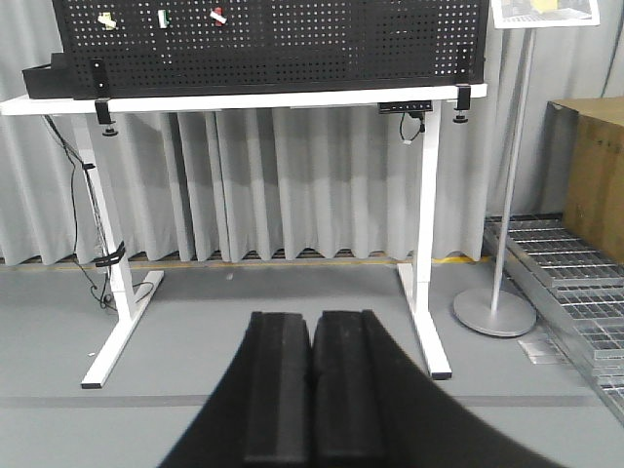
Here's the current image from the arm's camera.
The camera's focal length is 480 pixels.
Q: What's the camera's distance to the spot at pixel (458, 368) (feet)? Roughly is fine. Write numbers in words.
A: Five feet.
Q: Give me the range from the camera to the spot at pixel (277, 33). (Unit: feet) Roughly is fine. Write numbers in words.
A: Four feet.
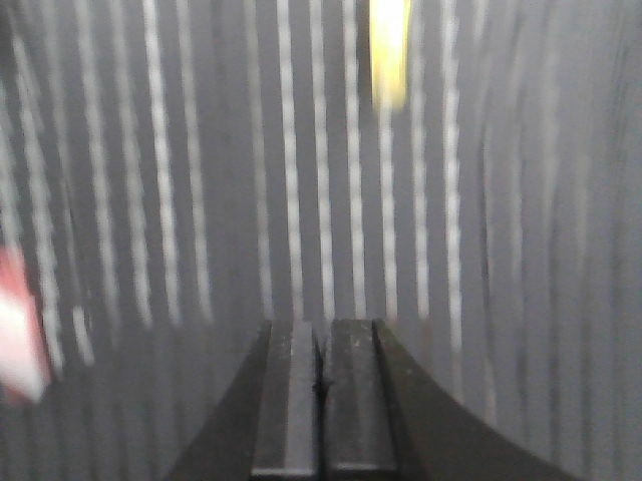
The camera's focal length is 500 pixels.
Q: What's the camera's distance to the spot at pixel (47, 405) (feet)? Roughly is fine. Write numbers in words.
A: One foot.
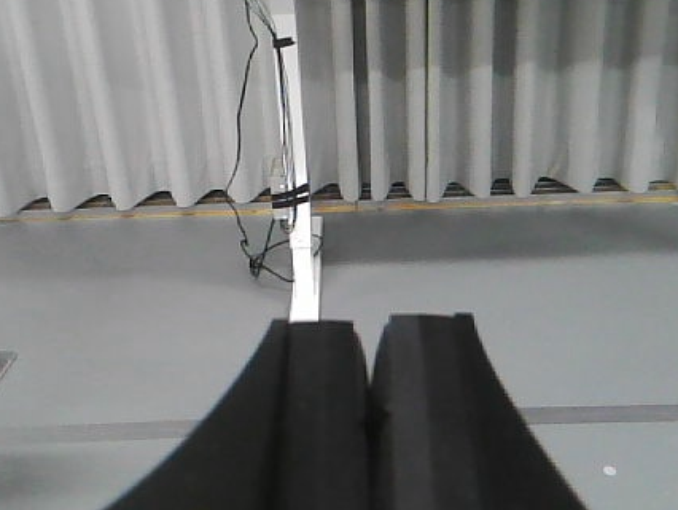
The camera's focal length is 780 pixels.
Q: What's the camera's distance to the spot at pixel (112, 136) (feet)? Roughly is fine. Write numbers in words.
A: Seven feet.
